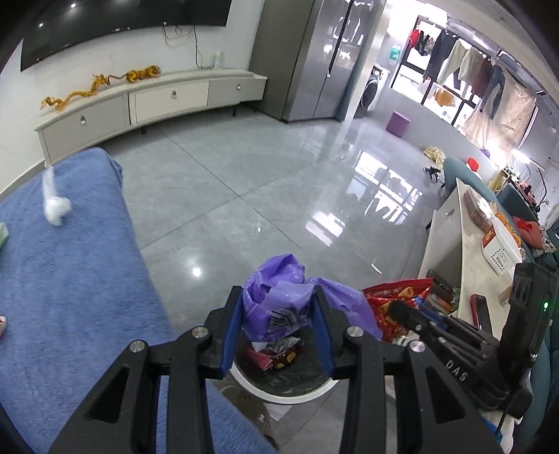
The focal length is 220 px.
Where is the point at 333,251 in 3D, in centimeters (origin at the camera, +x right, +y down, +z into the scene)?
(23.7, 6.8, 87.4)

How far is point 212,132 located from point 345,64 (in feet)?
5.04

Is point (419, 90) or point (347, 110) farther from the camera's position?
point (419, 90)

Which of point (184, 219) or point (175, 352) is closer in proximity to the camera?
point (175, 352)

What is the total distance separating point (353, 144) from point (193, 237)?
1720mm

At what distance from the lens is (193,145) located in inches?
46.92

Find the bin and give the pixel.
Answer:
(280, 393)

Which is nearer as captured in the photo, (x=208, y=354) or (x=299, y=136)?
(x=208, y=354)

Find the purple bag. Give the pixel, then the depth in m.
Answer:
(280, 297), 0.101 m

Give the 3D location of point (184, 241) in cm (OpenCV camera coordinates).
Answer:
(-34.2, 2.0, 74.5)

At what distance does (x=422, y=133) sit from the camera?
8.635 feet

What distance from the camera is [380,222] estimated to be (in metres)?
1.10

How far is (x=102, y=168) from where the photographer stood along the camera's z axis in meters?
0.24

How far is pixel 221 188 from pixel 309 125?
52.58 inches

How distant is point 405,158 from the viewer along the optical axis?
6.817 ft

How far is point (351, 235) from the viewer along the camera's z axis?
3.169 ft

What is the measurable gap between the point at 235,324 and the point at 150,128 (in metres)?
1.71

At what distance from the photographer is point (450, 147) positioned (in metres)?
2.42

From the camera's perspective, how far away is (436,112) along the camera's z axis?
2.36 meters
